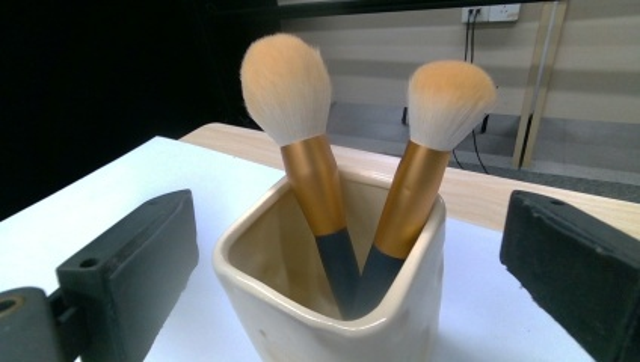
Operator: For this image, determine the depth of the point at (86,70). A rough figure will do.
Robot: Looks like 1079mm.
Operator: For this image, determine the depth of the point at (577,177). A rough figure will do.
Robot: Looks like 1237mm.
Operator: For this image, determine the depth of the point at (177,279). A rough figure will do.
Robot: Looks like 81mm.
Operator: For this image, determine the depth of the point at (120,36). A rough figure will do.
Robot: Looks like 1148mm.
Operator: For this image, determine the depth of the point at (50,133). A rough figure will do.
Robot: Looks like 1027mm.
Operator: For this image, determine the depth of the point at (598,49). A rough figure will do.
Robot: Looks like 1005mm.
